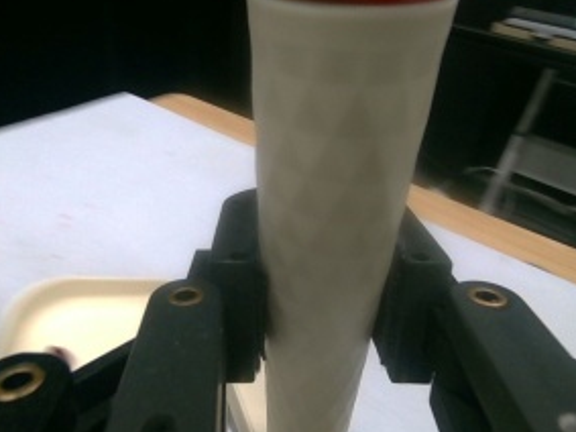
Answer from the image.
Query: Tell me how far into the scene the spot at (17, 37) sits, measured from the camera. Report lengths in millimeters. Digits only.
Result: 988
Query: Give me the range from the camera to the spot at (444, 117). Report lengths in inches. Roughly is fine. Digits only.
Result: 69
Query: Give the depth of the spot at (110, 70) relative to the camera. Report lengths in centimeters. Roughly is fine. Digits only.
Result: 124
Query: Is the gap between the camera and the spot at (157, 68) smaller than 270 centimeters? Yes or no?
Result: Yes
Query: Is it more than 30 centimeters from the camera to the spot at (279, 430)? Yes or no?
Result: No
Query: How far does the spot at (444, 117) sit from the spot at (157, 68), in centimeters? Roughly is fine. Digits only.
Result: 109
